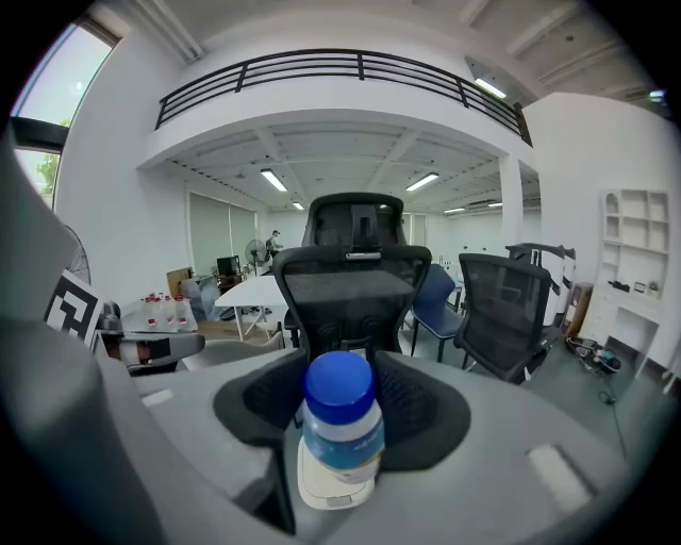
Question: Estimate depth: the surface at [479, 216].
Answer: Around 162.7 in.

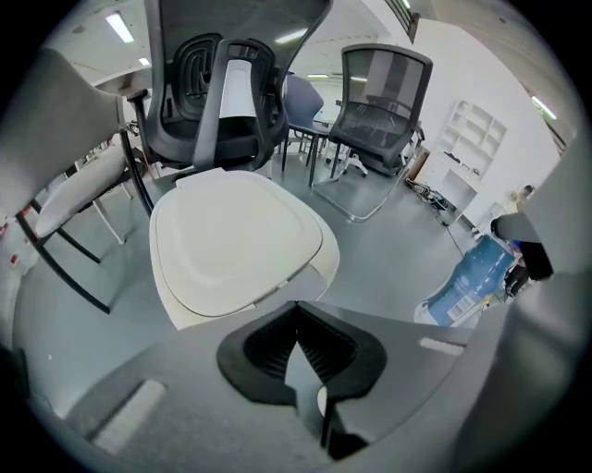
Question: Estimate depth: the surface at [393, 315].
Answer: Around 19.6 in.

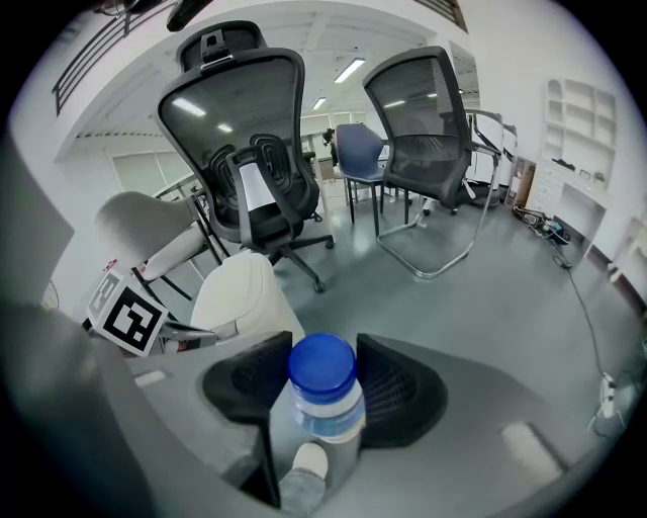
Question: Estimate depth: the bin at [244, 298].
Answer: Around 11.6 in.

